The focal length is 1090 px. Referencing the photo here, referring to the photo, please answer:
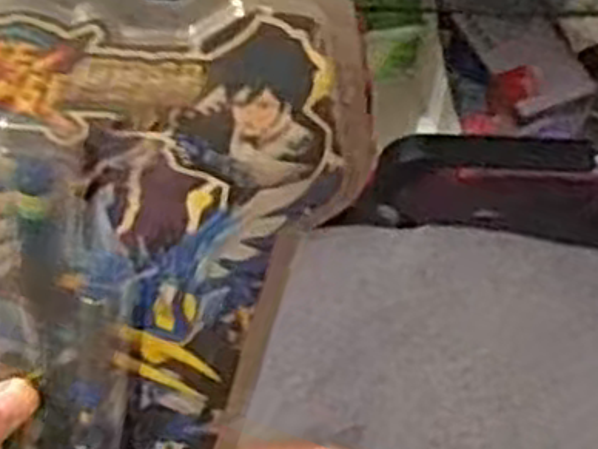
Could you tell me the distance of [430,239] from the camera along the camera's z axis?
3.497ft

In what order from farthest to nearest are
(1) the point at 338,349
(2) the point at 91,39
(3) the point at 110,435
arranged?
1. (1) the point at 338,349
2. (3) the point at 110,435
3. (2) the point at 91,39

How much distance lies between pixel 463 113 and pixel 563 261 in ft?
0.644

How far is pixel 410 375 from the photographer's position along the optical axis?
1021 millimetres

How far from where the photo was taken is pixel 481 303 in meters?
1.052

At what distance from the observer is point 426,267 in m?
1.051

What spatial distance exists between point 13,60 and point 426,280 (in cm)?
75.9

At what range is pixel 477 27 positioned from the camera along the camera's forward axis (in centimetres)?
115.1

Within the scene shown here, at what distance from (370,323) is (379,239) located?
82 millimetres

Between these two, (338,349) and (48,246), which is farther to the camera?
(338,349)

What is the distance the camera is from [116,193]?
360 mm

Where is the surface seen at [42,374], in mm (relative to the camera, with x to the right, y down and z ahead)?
(-94, 55, 393)

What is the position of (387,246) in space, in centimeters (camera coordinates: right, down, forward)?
(8.3, 2.1, 105.3)

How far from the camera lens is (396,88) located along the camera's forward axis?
1206 millimetres

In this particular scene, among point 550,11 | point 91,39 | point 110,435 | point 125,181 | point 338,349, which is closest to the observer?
point 91,39

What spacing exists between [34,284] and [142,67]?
9.0cm

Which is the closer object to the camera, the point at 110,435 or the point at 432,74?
the point at 110,435

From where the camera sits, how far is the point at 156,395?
42.2cm

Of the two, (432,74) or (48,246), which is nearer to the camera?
(48,246)

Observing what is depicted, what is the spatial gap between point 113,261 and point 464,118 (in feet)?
2.733

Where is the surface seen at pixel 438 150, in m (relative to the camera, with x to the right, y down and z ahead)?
(0.142, -0.076, 1.147)

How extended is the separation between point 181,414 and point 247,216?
10.1 cm

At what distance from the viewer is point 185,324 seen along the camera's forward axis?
1.312 feet
